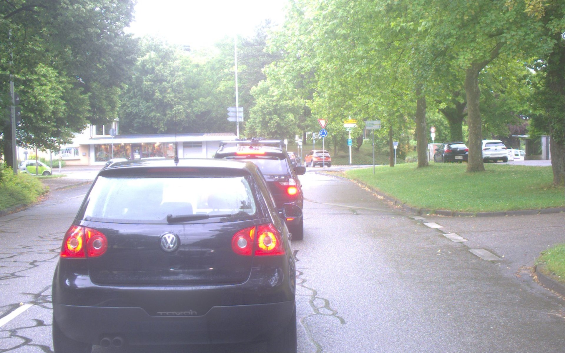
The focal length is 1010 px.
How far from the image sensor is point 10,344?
26.8ft

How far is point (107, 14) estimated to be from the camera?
33.6m

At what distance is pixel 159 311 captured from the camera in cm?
650

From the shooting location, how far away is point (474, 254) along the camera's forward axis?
49.1 feet

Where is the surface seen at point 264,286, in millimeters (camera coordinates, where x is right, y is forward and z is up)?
(-108, 6624, -740)

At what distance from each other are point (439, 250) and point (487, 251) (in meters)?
0.73

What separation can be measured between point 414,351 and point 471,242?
9419 mm

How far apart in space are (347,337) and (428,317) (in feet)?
4.12

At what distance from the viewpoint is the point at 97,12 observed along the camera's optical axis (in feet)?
93.2

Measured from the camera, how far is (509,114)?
79.6 meters

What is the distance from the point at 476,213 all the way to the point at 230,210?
57.6 feet

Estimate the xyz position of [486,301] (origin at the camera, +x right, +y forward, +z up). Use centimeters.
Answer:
(218, 1068, -135)

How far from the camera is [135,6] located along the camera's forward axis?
30108mm

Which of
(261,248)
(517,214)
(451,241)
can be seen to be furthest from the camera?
(517,214)

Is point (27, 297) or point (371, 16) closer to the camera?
point (27, 297)

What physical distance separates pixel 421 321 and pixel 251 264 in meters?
3.15

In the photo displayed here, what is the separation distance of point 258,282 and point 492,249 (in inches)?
391

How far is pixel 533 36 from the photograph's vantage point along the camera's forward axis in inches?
875

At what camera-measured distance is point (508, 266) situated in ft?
45.0

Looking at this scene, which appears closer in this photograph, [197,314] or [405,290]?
[197,314]

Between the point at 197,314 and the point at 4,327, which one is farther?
the point at 4,327

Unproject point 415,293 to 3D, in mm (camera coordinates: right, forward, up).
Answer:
(1482, 11042, -1312)

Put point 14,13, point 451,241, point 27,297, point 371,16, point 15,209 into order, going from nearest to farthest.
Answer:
1. point 27,297
2. point 451,241
3. point 15,209
4. point 14,13
5. point 371,16
